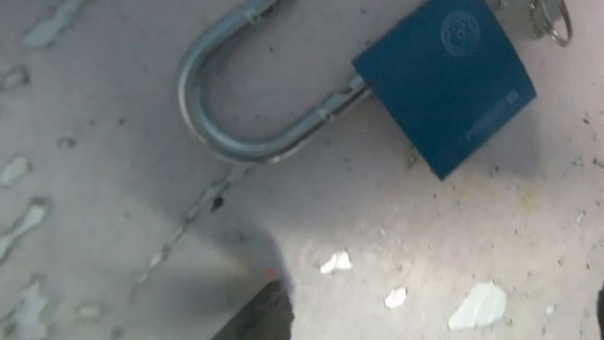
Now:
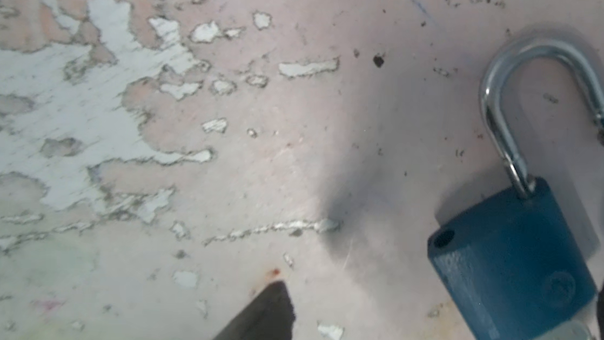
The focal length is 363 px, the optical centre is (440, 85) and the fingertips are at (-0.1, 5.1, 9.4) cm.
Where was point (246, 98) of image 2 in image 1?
[19, 109]
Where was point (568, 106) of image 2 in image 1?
out of view
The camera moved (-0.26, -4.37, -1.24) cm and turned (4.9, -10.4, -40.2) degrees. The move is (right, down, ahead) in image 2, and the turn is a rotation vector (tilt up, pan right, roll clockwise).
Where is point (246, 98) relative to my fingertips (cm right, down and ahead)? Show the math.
Same point in image 1: (19, 109)
Lens distortion: small
With the camera's turn undone = (19, 109) rotated by (-4.9, 10.4, 40.2) degrees = (207, -79)
Shift in y = -79 - 98 = -177 px
Pixels from centre = -79 - 85 = -164 px
Depth = (focal length * move down - pixels from centre * move ahead) / shift = (363 * (-4.37) - (-164) * (-1.24)) / (-177) = (-1586.31 - 203.36) / (-177) = -1789.67 / (-177) = 10.1 cm
Right of the camera = (x - centre x) * depth / focal length = (246 - 440) * 10.1 / 363 = -5.4 cm
Down from the camera = (y - centre y) * depth / focal length = (98 - 85) * 10.1 / 363 = 0.4 cm
From the fingertips = (right, down, depth) - fingertips = (-5.4, 0.4, 10.1) - (-0.1, 5.1, 9.4) = (-5.3, -4.7, 0.7) cm
Is that point where the fingertips would close? no
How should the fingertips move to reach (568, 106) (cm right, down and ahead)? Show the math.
Same point in image 1: out of view, so can't triangulate
Depth ~ 10.2 cm
Right of the camera = (x - centre x) * depth / focal length = (568 - 440) * 10.2 / 363 = 3.6 cm
Down from the camera = (y - centre y) * depth / focal length = (106 - 85) * 10.2 / 363 = 0.6 cm
From the fingertips = (right, down, depth) - fingertips = (3.6, 0.6, 10.2) - (-0.1, 5.1, 9.4) = (3.7, -4.5, 0.8) cm
Is that point where the fingertips would close? no
